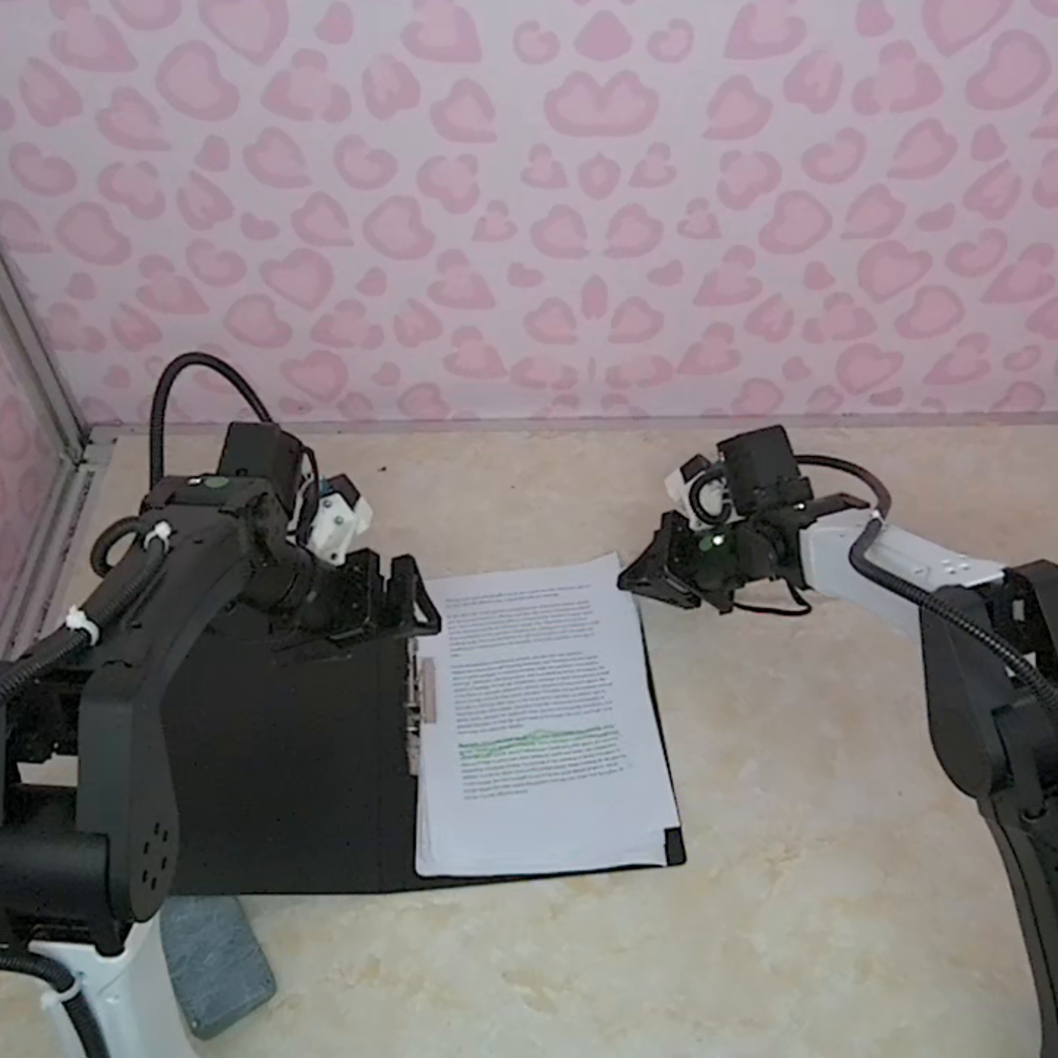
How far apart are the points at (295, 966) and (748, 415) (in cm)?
75.6
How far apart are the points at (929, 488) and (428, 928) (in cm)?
70.8
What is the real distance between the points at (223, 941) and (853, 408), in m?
0.862
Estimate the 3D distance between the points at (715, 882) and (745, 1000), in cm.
9.2
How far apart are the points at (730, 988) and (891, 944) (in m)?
0.138
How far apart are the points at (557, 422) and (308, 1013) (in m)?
0.671
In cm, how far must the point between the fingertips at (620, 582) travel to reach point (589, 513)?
11.4
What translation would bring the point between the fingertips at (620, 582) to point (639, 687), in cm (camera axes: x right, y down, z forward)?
1.3, 9.4, -6.6
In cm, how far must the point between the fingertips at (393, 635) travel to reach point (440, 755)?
11.9
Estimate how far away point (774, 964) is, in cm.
86.1
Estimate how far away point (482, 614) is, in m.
1.064
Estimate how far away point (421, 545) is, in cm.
112.5
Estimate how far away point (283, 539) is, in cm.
75.4
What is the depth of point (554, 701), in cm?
100.3
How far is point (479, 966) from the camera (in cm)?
86.0
